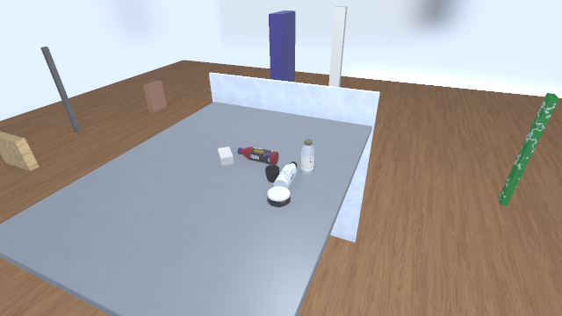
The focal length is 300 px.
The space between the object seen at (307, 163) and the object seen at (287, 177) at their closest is 15mm.
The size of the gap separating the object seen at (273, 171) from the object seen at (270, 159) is 58mm.
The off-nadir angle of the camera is 59°.
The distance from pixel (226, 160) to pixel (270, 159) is 192mm.
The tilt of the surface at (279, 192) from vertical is 90°.
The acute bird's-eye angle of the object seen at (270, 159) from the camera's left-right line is 24°.
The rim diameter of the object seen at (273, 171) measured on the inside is 50mm.
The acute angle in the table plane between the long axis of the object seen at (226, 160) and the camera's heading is 18°.
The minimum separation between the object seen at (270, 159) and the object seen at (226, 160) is 27mm.
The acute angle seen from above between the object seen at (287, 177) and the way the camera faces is 20°.
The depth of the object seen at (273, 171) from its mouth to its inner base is 46mm.
